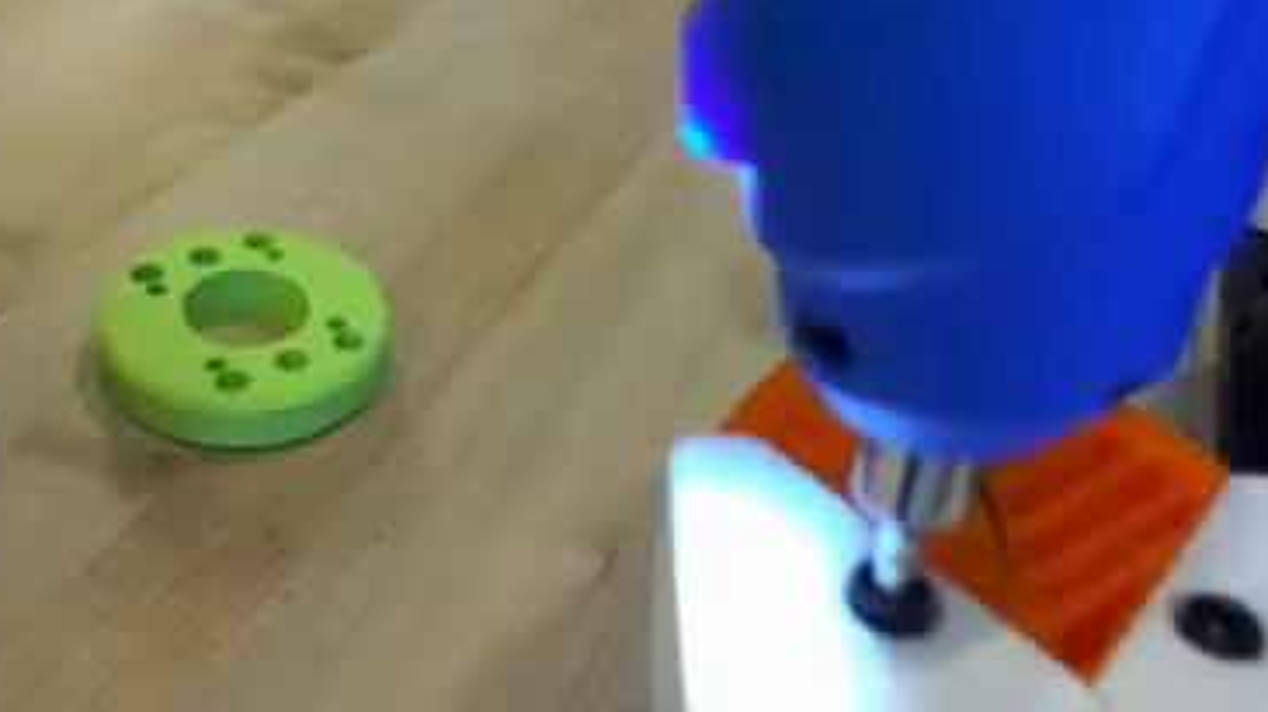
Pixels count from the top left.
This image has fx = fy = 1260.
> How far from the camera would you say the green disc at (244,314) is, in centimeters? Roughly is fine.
About 41 cm.
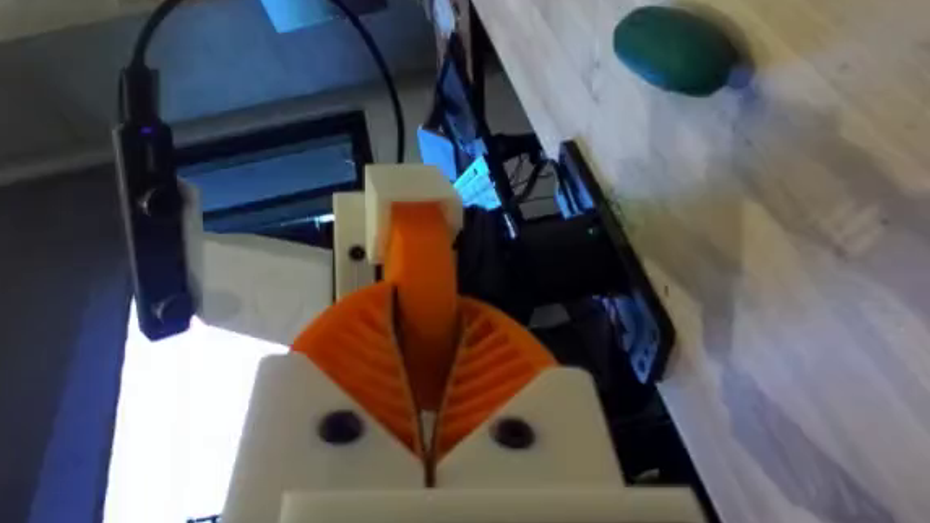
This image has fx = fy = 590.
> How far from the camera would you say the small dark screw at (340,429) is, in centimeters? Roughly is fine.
About 13 cm.
